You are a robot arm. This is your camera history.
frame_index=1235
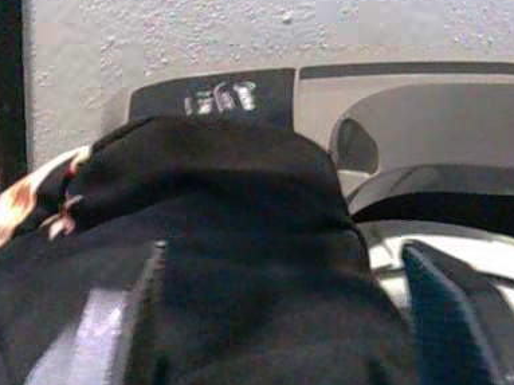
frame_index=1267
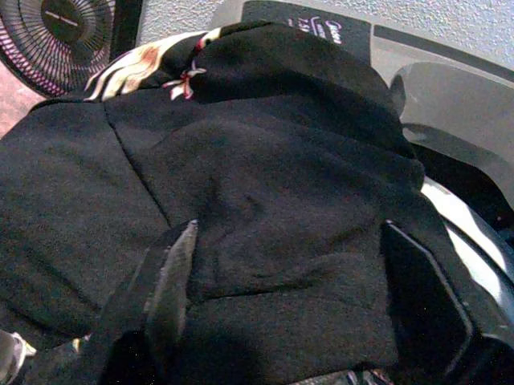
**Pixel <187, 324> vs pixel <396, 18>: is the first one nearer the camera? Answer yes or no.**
yes

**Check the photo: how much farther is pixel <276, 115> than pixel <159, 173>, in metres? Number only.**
0.031

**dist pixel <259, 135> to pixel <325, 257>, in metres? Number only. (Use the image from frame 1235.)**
0.084

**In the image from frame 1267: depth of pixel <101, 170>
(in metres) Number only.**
0.124

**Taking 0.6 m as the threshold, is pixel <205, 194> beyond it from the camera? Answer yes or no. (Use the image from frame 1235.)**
no

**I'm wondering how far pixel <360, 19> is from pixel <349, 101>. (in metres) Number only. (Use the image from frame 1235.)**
0.245

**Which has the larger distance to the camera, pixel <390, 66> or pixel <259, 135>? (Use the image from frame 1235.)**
pixel <390, 66>

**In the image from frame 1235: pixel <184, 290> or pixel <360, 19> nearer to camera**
pixel <184, 290>

